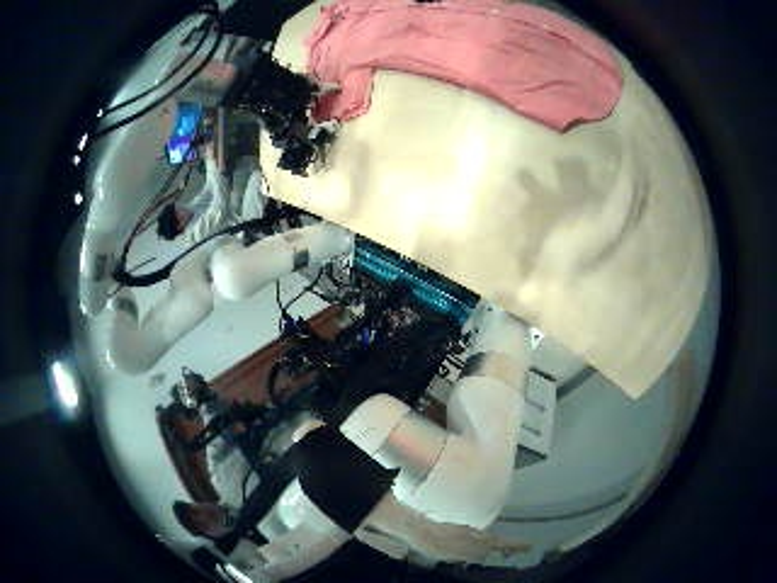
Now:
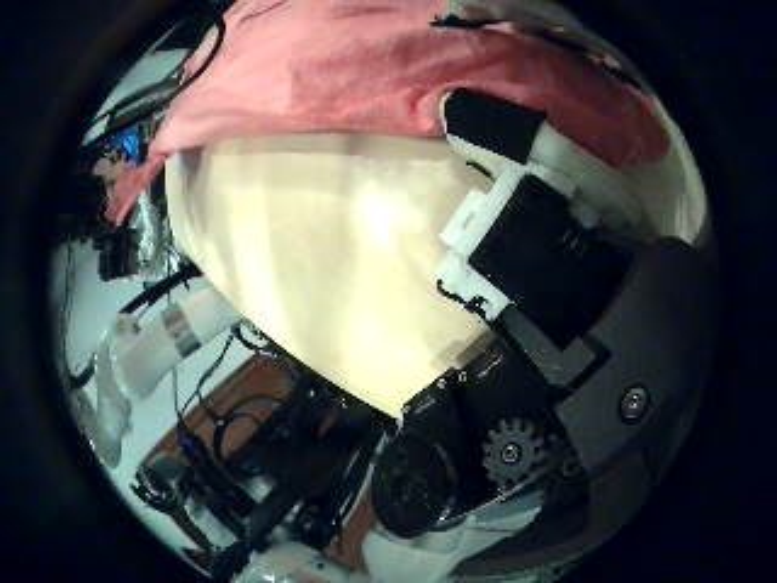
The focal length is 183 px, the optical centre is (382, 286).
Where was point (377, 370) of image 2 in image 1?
[474, 244]
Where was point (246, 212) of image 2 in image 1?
[405, 159]
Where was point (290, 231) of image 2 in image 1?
[439, 168]
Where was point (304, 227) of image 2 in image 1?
[450, 166]
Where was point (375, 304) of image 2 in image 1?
[481, 200]
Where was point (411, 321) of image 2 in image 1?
[497, 206]
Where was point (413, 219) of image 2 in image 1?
[499, 164]
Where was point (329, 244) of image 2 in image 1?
[462, 173]
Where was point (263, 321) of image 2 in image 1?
[387, 234]
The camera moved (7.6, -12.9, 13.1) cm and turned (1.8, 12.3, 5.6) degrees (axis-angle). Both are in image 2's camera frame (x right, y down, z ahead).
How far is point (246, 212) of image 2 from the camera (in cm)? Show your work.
In image 1: (405, 159)
Lens distortion: too large to triangulate
Depth ~ 12.4 cm
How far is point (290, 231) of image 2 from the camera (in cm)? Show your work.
In image 1: (439, 168)
Lens distortion: too large to triangulate
Depth ~ 11.1 cm
